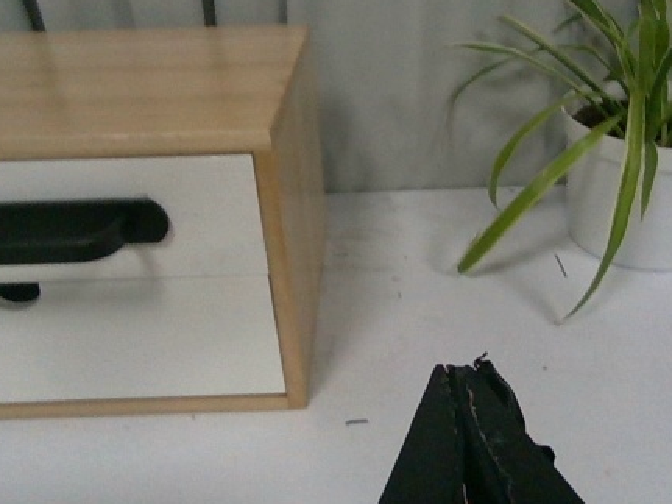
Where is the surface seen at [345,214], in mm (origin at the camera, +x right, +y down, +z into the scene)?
(11, -41, 674)

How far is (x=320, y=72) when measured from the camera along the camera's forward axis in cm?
62.2

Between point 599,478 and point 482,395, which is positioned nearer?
point 482,395

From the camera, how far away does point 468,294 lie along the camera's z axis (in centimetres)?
54.5

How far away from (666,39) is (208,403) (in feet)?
1.477

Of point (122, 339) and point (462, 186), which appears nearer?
point (122, 339)

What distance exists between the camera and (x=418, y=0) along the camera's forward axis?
579mm

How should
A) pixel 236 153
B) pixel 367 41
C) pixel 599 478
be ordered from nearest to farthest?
pixel 236 153, pixel 599 478, pixel 367 41

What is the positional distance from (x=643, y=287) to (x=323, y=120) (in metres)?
0.353

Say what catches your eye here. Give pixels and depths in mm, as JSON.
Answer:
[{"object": "white pot", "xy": [668, 200], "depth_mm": 497}]

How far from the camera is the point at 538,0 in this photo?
22.53 inches

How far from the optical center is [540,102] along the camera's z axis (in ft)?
2.058

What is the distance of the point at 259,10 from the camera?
579 mm

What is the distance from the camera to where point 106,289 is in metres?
0.384

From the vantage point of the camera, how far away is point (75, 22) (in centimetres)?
58.8

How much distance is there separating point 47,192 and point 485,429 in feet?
1.074

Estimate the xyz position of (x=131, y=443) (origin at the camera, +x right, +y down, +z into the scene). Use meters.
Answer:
(-0.137, 0.129, 0.430)

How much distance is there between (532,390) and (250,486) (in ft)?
0.681
